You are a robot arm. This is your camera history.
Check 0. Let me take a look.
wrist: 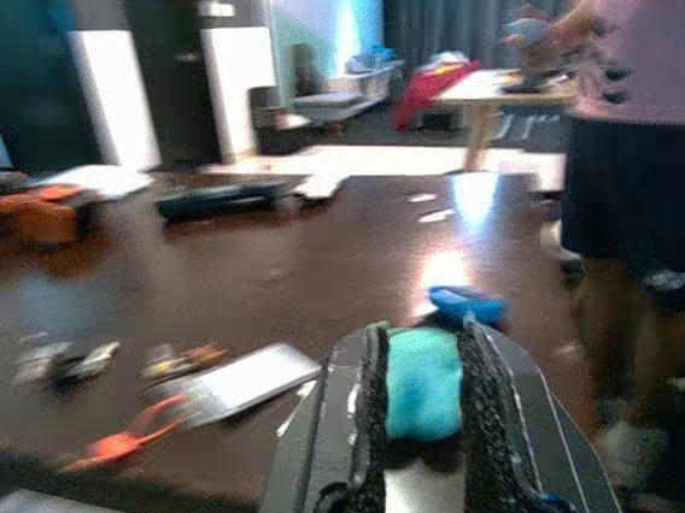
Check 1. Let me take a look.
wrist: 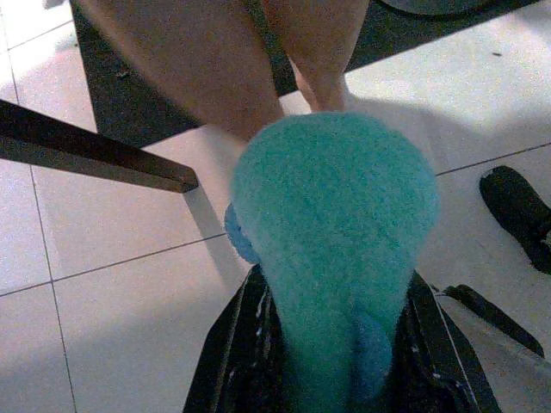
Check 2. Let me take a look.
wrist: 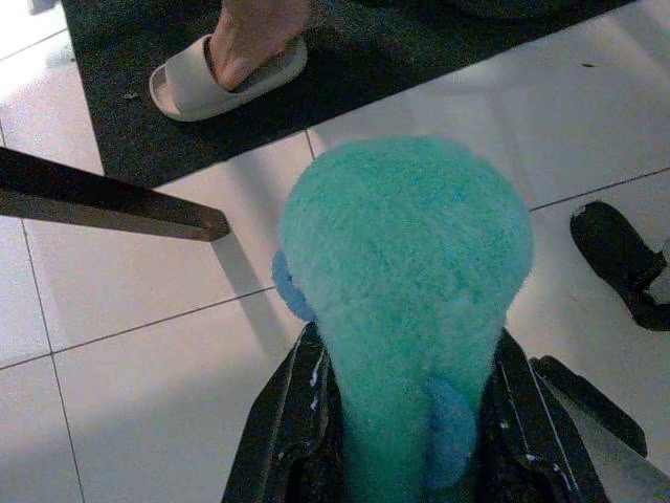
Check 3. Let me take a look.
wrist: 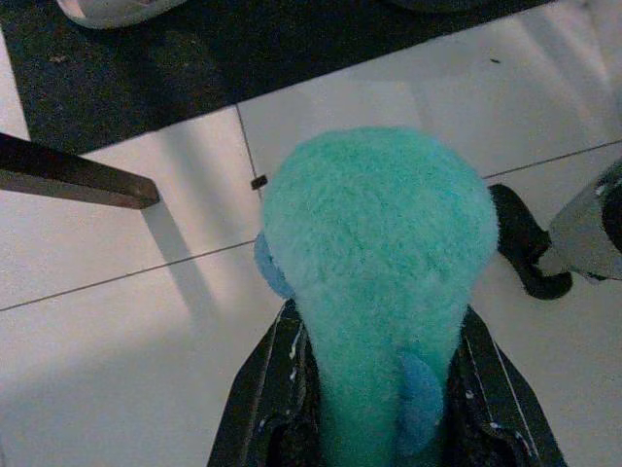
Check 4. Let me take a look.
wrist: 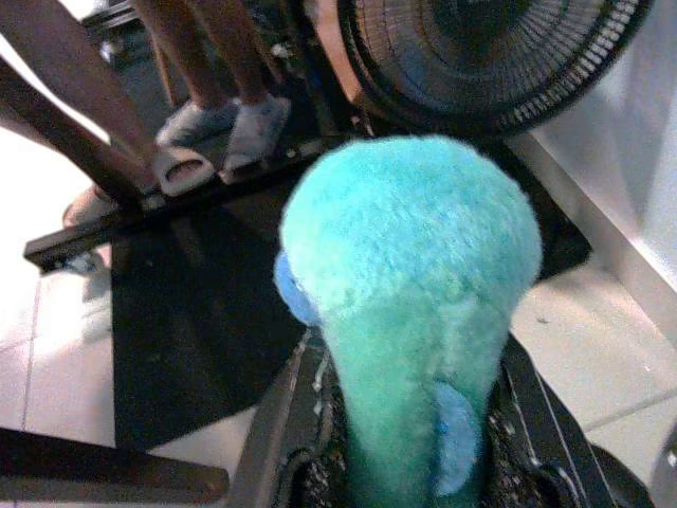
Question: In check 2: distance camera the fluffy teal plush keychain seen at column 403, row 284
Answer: ~6.9 centimetres

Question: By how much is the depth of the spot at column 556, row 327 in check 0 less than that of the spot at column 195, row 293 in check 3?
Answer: 21.7 centimetres

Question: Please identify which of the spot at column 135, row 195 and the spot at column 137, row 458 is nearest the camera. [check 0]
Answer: the spot at column 137, row 458

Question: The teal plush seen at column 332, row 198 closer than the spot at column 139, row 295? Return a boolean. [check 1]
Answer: true

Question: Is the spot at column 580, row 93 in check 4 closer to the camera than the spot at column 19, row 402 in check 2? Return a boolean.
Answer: true

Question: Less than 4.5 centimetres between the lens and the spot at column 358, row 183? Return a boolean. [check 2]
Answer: false

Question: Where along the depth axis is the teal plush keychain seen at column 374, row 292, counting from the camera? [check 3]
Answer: ~6.7 centimetres

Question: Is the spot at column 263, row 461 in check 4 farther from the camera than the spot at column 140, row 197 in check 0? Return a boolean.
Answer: false

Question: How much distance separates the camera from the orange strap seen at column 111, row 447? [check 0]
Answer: ~33.9 centimetres

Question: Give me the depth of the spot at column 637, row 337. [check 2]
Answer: ~57.1 centimetres

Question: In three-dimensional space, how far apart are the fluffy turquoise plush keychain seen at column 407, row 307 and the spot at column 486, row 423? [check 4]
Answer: ~2.4 centimetres

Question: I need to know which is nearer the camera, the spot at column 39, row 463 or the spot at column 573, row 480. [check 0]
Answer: the spot at column 573, row 480

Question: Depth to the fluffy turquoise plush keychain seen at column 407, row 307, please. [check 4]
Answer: ~6.6 centimetres

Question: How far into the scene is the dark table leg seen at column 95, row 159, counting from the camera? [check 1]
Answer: ~42.7 centimetres

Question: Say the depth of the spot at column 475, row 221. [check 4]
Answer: ~6.7 centimetres

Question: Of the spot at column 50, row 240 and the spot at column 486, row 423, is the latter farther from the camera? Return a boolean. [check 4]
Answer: false

